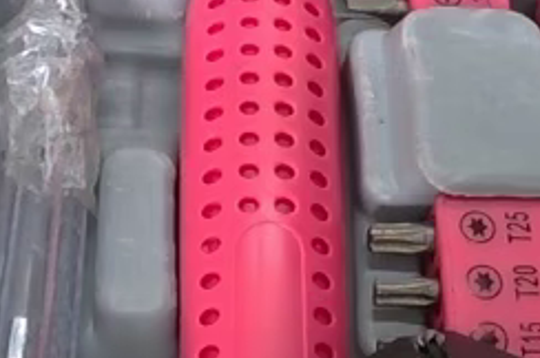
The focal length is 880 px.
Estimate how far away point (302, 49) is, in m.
0.113
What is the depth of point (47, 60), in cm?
10.3
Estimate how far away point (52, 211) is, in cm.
9.8
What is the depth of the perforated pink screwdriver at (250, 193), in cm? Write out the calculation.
Actual size: about 1.9 cm
Edge pixels: (179, 190), (341, 198)
Apparent size = sqrt((341 - 179)^2 + (198 - 190)^2) = 162 px
Distance from the camera = focal length * actual size / apparent size = 880 * 1.9 / 162 = 10.3 cm
